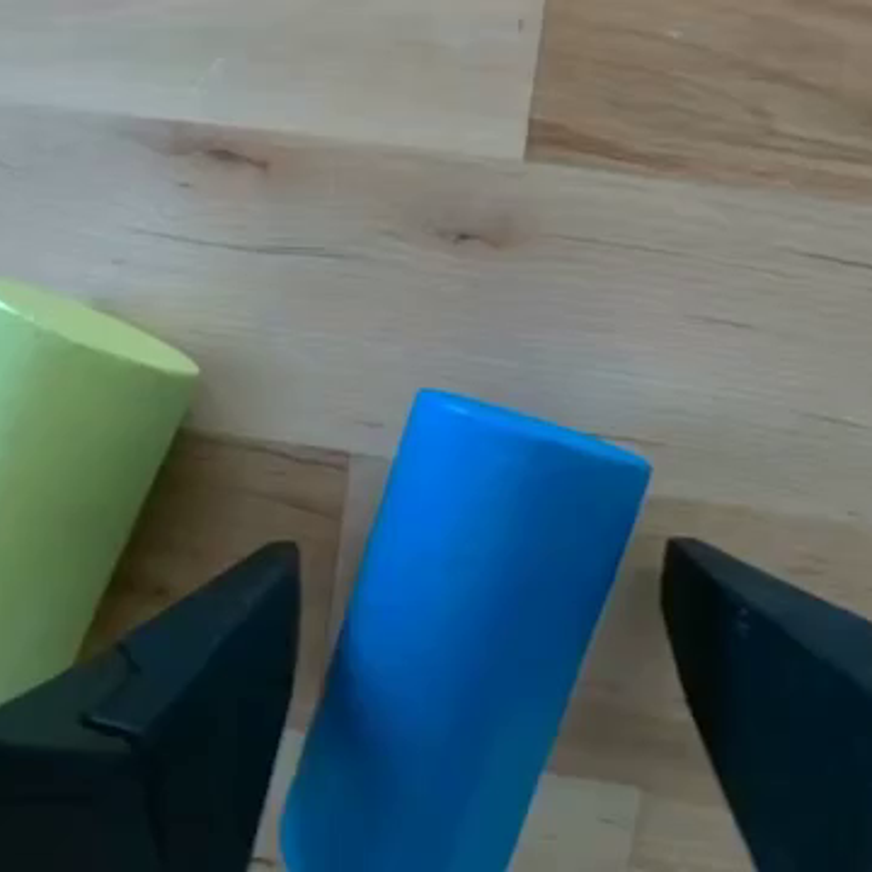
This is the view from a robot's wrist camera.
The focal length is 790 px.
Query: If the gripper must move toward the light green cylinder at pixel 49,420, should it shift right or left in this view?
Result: left
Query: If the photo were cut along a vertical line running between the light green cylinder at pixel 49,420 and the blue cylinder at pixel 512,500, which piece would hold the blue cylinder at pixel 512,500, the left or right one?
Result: right
